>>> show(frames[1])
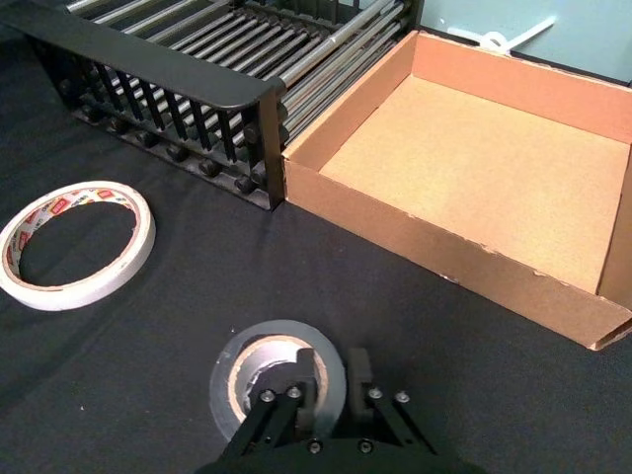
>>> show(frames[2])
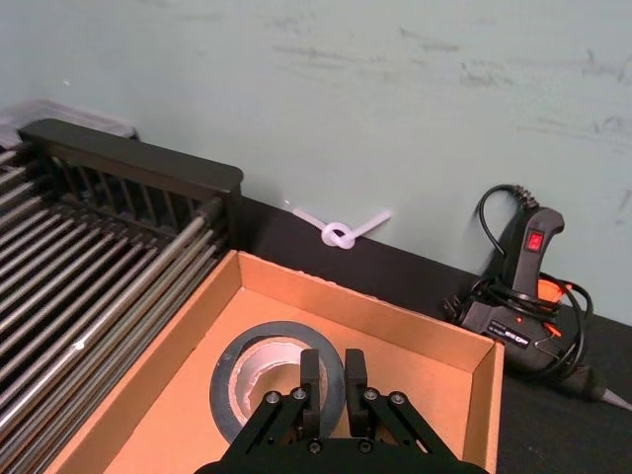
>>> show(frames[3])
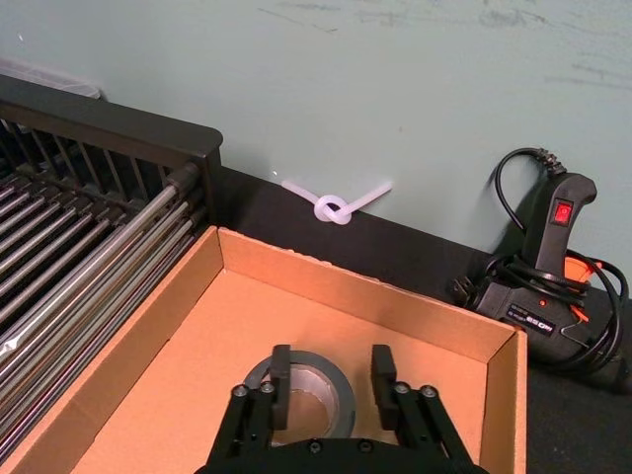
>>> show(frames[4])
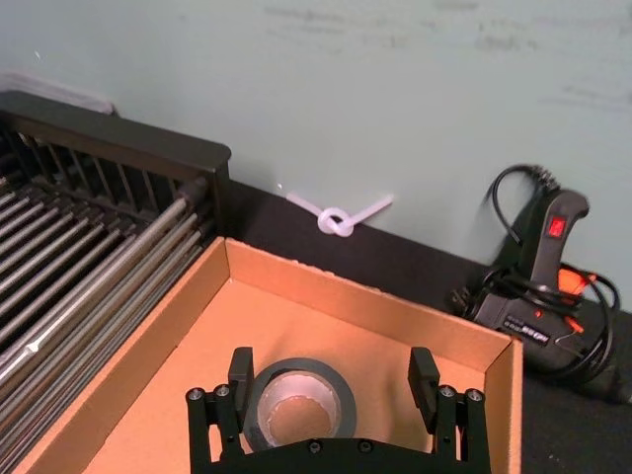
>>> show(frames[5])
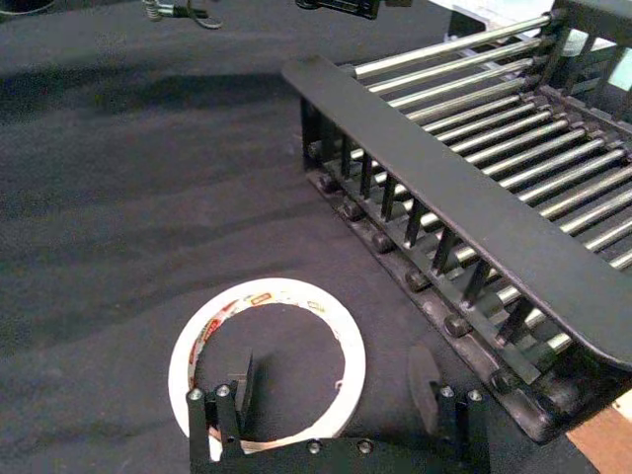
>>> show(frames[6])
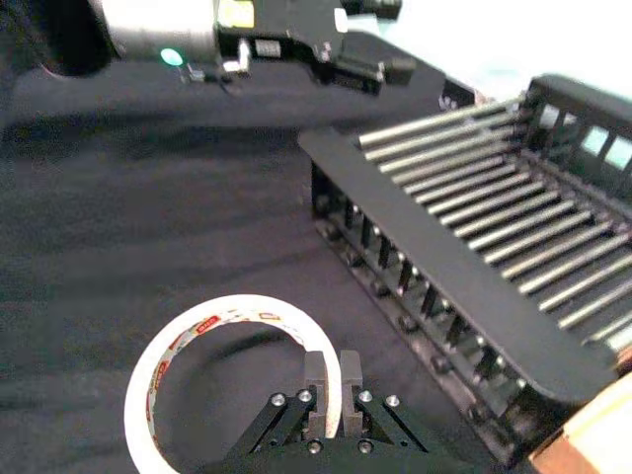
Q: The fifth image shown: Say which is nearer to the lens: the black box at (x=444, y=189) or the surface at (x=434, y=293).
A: I'd say the black box at (x=444, y=189).
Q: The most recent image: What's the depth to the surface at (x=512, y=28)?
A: Close to 48.6 cm.
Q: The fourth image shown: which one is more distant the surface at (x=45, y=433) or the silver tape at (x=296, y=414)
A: The silver tape at (x=296, y=414) is further.
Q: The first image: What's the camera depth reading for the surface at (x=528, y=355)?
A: The surface at (x=528, y=355) sits about 19.7 cm away.
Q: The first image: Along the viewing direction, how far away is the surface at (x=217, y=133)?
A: About 29.0 cm from the camera.
